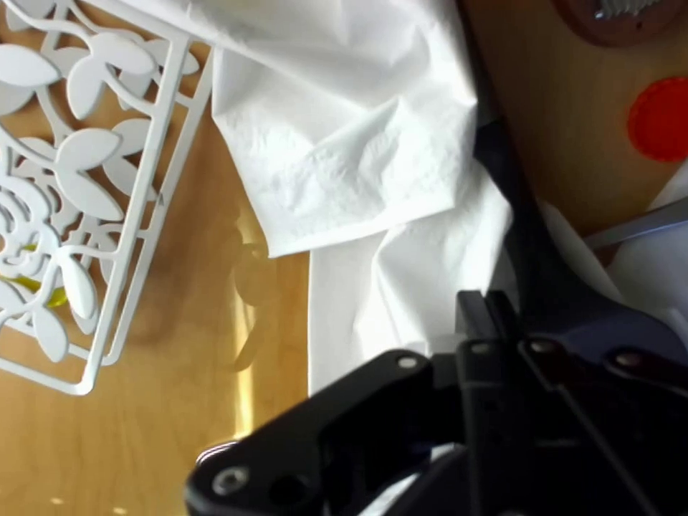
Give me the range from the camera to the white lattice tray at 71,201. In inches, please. 7.8 inches.
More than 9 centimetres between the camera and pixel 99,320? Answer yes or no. Yes.
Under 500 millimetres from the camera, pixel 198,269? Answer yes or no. Yes.
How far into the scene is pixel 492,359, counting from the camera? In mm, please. 118 millimetres.
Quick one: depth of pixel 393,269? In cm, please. 19.3 centimetres.
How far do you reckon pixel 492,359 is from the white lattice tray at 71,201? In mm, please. 160 millimetres.
